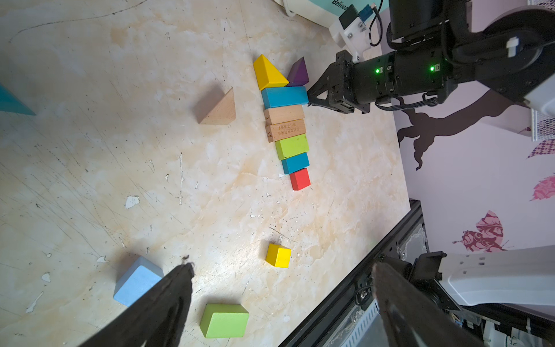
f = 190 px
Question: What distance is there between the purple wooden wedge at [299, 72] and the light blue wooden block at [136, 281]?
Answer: 33.5cm

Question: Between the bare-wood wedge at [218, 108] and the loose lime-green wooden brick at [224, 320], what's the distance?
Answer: 23.8cm

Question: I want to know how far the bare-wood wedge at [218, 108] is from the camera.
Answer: 24.0cm

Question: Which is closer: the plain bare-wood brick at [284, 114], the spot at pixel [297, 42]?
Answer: the plain bare-wood brick at [284, 114]

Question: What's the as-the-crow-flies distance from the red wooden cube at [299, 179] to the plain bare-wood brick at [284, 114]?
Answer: 10.5cm

